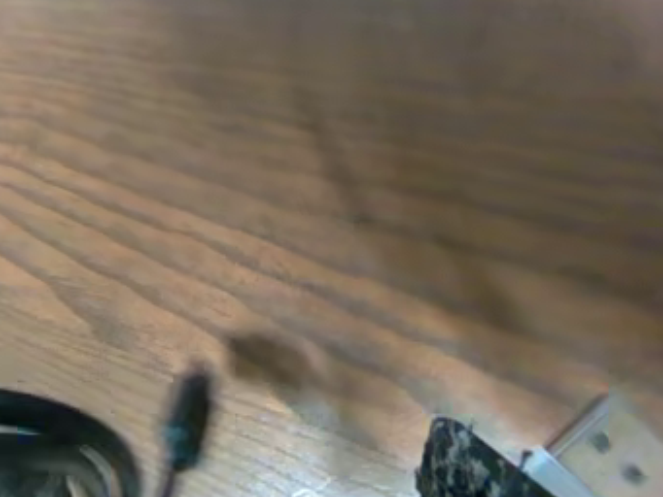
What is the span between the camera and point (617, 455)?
0.16 metres

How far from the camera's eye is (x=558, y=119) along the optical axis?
0.18m

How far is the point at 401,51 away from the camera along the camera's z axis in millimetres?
203

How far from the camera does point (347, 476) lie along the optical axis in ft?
0.60

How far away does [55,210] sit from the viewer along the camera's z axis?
250 mm

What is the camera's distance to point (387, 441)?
18.1cm

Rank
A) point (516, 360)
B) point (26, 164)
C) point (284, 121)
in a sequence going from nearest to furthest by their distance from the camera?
point (516, 360)
point (284, 121)
point (26, 164)

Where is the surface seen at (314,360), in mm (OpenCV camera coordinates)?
(-6, 34, 194)

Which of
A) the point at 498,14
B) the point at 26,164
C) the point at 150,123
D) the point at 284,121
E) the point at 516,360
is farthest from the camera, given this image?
the point at 26,164

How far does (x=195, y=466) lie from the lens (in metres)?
0.20

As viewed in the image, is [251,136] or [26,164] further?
[26,164]

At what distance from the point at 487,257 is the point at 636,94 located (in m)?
0.06

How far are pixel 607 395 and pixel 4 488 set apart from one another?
14.1 cm

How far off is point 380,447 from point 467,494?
0.346ft

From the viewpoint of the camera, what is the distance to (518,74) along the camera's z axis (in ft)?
0.62

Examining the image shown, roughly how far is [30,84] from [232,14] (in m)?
0.11

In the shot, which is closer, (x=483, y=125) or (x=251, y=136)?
(x=483, y=125)

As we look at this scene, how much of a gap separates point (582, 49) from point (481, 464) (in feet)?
0.45

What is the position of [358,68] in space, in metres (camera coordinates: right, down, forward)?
(0.008, -0.058, 0.208)

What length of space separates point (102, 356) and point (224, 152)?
0.09m

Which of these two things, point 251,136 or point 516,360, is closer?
point 516,360

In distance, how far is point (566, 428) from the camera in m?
0.17

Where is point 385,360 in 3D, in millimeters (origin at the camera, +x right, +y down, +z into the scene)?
(15, 32, 185)
